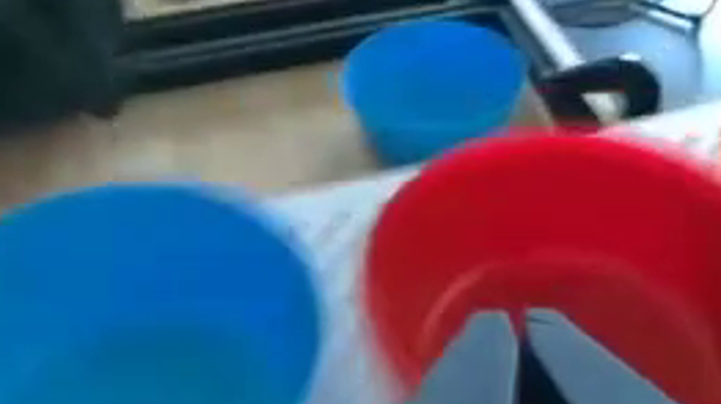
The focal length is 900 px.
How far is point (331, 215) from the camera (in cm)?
31.9
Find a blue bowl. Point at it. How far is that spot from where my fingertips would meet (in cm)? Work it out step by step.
Where the fingertips would meet: at (524, 346), depth ≈ 10.9 cm
Blue bowl: at (436, 70), depth ≈ 62.9 cm
Ahead = object depth - fingertip depth = 62.9 - 10.9 = 52.0 cm
Right of the fingertips ≈ -1.1 cm
Down from the fingertips ≈ -10.6 cm
Straight-line distance = √(ahead² + right² + down²) = √(52.0² + (-1.1)² + (-10.6)²) = 53.1 cm
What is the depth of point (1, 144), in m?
0.585
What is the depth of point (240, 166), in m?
0.571
